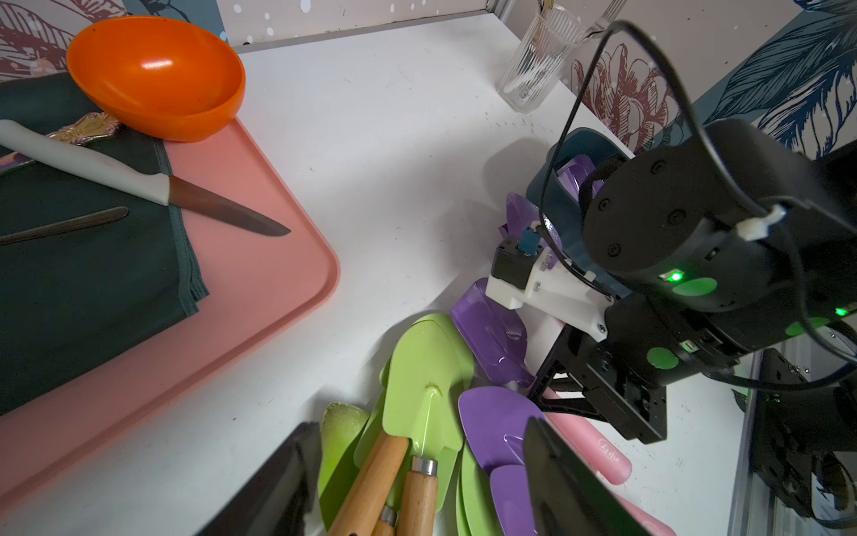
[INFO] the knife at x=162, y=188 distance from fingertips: 27.7 cm
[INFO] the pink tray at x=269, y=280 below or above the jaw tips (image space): above
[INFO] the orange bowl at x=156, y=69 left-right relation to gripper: left
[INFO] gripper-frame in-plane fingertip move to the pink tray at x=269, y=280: 12.9 cm left; 3.9 cm down
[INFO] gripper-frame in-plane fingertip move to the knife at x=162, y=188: 21.0 cm left; 2.8 cm up
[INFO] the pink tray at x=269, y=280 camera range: 25.2 cm
